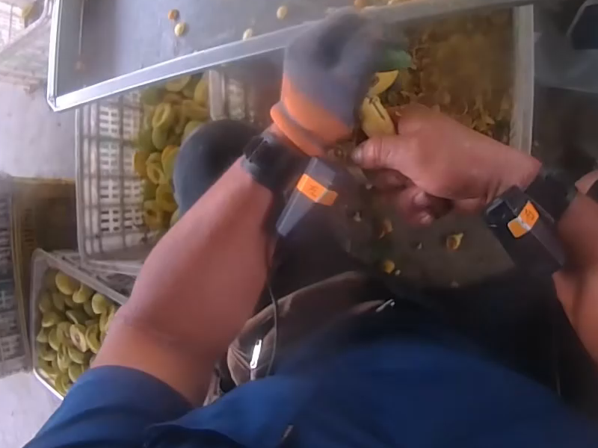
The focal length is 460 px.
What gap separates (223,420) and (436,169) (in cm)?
22.9

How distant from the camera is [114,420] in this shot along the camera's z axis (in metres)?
0.236

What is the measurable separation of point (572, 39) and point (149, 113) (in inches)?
35.56

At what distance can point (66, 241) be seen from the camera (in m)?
1.047

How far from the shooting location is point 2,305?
889 mm

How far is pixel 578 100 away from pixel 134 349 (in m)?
0.883

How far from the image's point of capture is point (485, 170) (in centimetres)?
33.1

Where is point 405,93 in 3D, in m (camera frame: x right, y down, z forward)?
(0.194, -0.235, 0.802)

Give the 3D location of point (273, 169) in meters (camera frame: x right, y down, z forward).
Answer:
(-0.021, -0.045, 0.378)

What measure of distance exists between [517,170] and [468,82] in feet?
1.693

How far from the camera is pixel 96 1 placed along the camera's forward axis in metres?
0.640

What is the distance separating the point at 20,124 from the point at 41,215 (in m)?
0.487

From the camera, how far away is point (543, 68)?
2.507 feet

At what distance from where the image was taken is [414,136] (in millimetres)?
336

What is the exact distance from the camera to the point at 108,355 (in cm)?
33.4

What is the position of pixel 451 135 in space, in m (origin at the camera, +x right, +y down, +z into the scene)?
(0.115, -0.065, 0.334)

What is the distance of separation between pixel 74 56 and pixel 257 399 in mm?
639

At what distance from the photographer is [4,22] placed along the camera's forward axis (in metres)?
1.194
